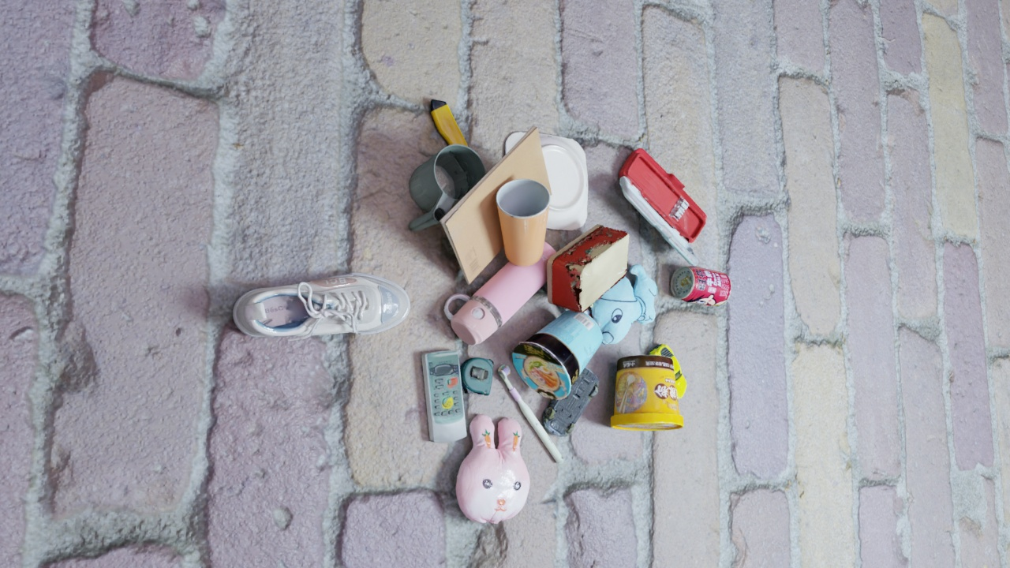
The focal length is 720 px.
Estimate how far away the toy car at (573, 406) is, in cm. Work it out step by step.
Opposite edges: (591, 371), (548, 432)
True size parallel to the image plane: about 12.2 cm
Size in the image = sqrt((591 - 548)^2 + (432 - 371)^2) = 75 px
Distance from the camera = focal length * true size / size in the image = 720 * 12.2 / 75 = 117.1 cm
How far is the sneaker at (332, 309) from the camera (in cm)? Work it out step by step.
Opposite edges: (232, 310), (410, 301)
True size parallel to the image plane: about 23.9 cm
Size in the image = sqrt((410 - 232)^2 + (310 - 301)^2) = 178 px
Distance from the camera = focal length * true size / size in the image = 720 * 23.9 / 178 = 96.7 cm
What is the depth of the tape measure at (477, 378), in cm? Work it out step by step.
Opposite edges: (477, 357), (477, 394)
True size parallel to the image plane: about 5.6 cm
Size in the image = 394 - 357 = 37 px
Distance from the camera = focal length * true size / size in the image = 720 * 5.6 / 37 = 109.0 cm
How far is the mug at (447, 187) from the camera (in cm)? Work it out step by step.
Opposite edges: (478, 155), (408, 227)
True size parallel to the image plane: about 14.8 cm
Size in the image = sqrt((478 - 408)^2 + (227 - 155)^2) = 100 px
Distance from the camera = focal length * true size / size in the image = 720 * 14.8 / 100 = 106.6 cm
